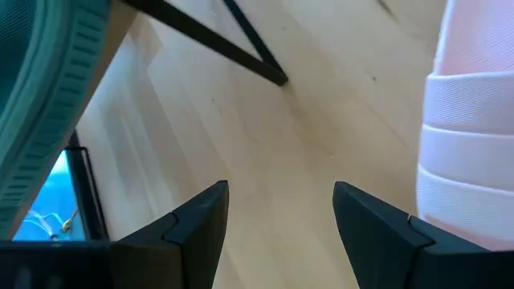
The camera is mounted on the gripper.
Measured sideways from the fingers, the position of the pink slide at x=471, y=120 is 3 in to the right.
